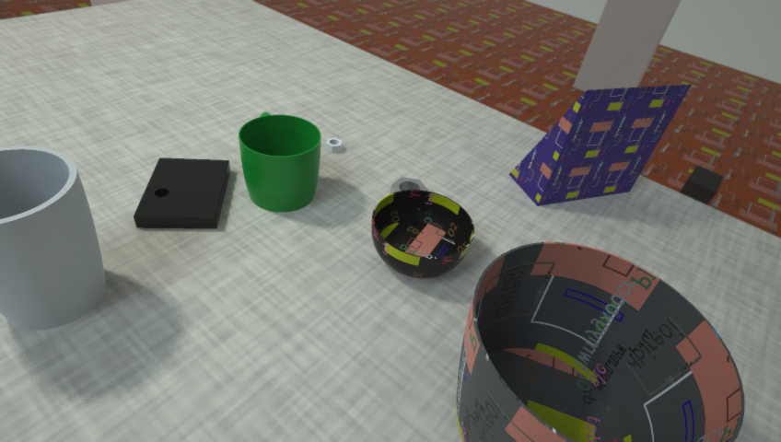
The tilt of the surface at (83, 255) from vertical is 5°.
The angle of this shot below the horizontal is 41°.
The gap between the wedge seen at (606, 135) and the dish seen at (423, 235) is 11.4 cm.
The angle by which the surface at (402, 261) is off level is 84°.
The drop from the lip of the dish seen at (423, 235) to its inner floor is 3.0 cm.
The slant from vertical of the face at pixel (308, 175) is 2°.
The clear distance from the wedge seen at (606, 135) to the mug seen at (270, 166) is 21.5 cm.
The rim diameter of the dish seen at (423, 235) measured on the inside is 8.2 cm.
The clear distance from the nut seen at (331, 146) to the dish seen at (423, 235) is 12.7 cm.
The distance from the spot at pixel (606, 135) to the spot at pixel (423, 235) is 20.4 cm.
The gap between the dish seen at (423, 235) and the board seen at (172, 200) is 13.1 cm.
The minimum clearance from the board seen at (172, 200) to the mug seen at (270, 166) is 1.9 cm.
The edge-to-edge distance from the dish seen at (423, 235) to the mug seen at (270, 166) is 6.7 cm.
